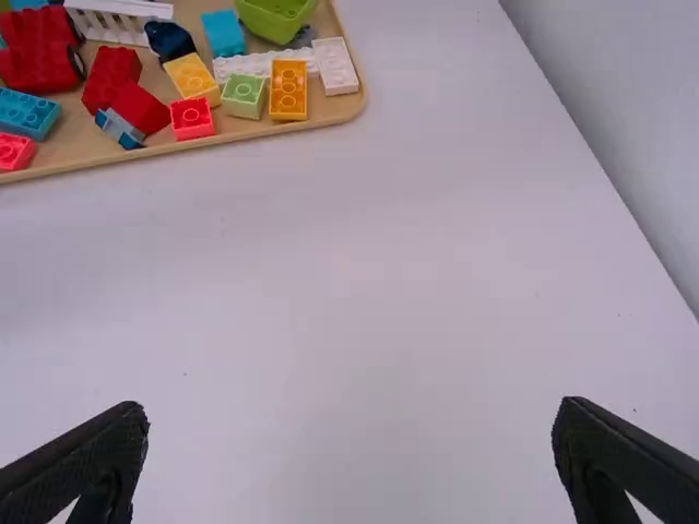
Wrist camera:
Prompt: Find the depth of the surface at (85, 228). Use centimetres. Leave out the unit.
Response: 33.8

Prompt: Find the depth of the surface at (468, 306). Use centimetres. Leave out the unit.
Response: 33.1

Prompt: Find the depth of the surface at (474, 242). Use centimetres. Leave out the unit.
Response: 35.4

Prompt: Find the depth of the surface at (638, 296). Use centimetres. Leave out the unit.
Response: 34.4

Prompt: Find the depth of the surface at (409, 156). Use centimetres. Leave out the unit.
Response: 38.6

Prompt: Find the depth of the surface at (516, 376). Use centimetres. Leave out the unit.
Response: 31.1

